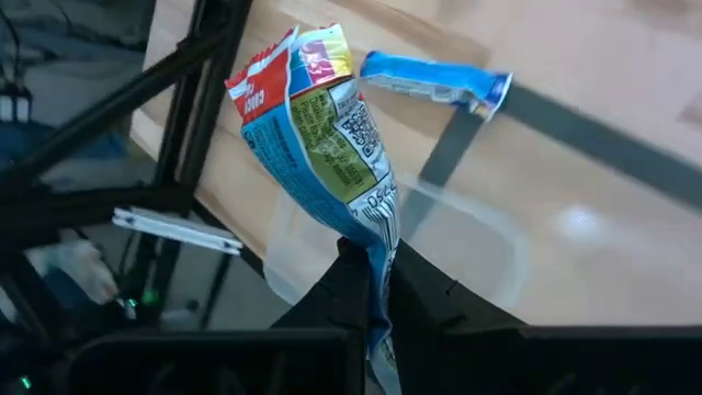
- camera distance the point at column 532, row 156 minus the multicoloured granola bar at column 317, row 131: 7.7 inches
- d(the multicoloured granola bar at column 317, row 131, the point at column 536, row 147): 9.7 inches
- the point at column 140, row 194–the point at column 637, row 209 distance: 19.7 inches
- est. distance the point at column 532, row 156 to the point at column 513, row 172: 0.7 inches
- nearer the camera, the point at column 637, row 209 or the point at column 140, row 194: the point at column 637, row 209
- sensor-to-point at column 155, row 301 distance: 22.9 inches
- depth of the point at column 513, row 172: 11.1 inches
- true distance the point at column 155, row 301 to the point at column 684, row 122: 26.6 inches
